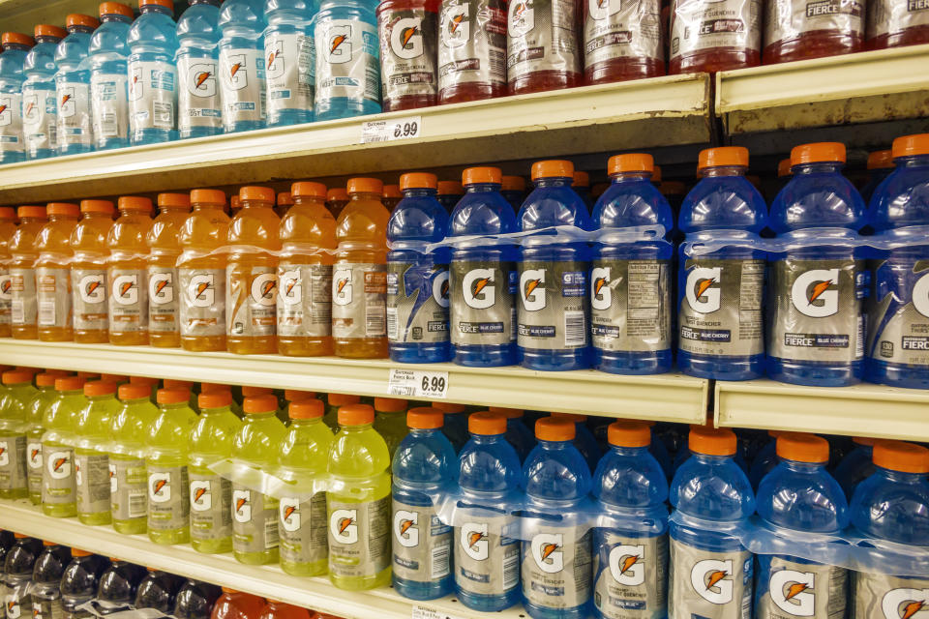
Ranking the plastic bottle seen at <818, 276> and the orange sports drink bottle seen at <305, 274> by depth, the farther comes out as the orange sports drink bottle.
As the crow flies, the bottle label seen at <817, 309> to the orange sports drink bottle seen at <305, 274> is 51.2 cm.
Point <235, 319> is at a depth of 76.6 cm.
